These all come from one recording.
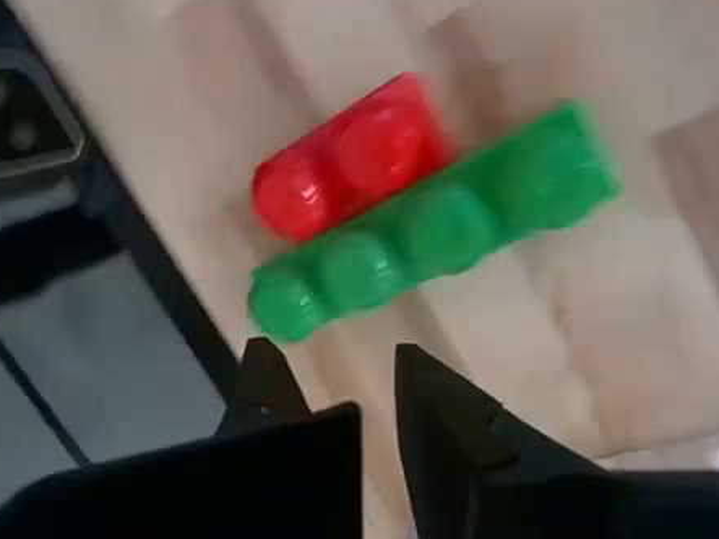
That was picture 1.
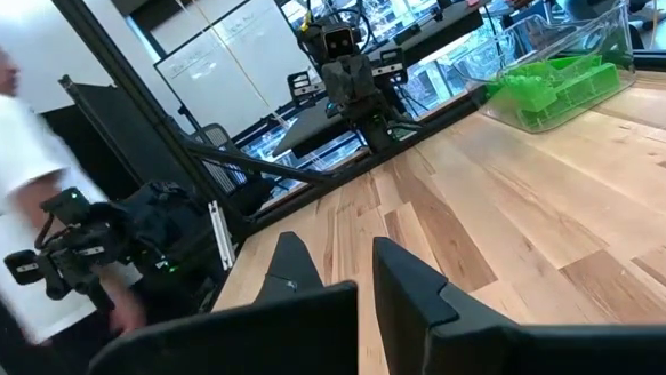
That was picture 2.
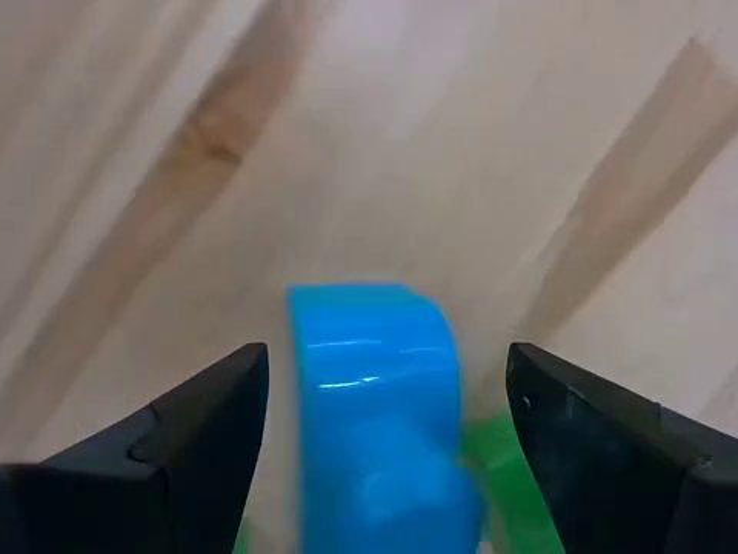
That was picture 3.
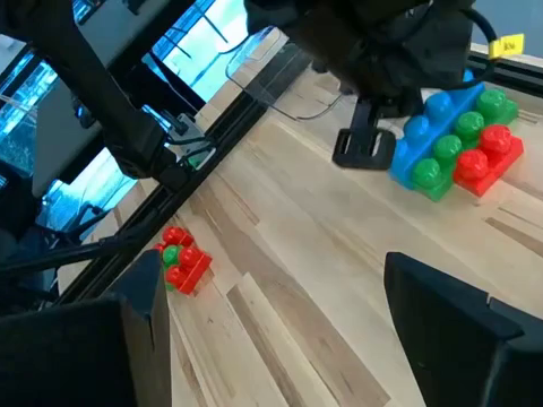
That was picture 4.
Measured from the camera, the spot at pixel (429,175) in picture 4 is 35.9 cm away.
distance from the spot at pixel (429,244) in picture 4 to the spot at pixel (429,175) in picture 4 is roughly 6.9 cm
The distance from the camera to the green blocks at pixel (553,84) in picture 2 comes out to 47.7 cm.
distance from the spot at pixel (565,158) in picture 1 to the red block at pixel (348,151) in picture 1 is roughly 5.9 cm
